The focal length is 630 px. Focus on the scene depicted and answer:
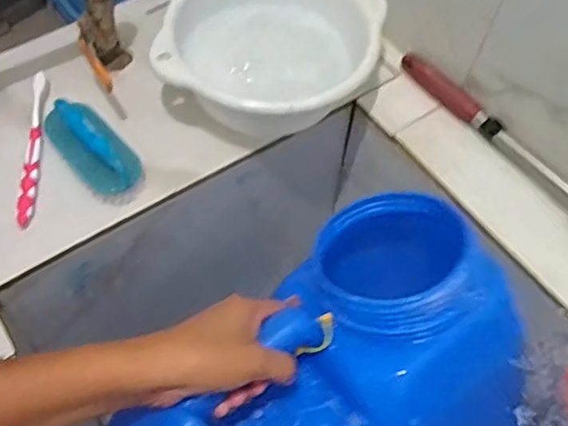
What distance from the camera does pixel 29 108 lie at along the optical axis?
24.09 inches

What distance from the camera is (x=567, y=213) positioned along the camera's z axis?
598 mm

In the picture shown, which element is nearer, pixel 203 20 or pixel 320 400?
pixel 320 400

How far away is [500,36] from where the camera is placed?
1.968 feet

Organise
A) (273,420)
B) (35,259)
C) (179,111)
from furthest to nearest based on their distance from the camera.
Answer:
(179,111) → (35,259) → (273,420)

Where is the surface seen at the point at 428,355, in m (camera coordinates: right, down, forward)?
(0.097, 0.097, 0.447)

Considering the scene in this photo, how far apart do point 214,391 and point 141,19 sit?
18.47 inches

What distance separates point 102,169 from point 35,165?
7.1 centimetres

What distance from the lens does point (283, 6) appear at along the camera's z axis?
66.6 centimetres

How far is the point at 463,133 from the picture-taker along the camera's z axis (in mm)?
648

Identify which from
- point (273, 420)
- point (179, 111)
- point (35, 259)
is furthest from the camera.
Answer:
point (179, 111)

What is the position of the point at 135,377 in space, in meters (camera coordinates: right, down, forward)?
(-0.089, 0.098, 0.368)

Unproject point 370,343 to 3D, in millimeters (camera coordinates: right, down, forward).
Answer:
(60, 93, 459)

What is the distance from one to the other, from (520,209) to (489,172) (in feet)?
0.15

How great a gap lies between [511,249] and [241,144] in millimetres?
267

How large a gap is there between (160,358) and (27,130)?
33.8cm

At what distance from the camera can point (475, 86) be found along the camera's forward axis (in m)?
0.64

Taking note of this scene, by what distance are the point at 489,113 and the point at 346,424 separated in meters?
0.34

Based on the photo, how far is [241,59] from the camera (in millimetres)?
658

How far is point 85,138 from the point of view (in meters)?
0.56

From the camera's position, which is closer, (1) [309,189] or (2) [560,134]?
(2) [560,134]

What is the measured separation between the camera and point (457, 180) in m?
0.62
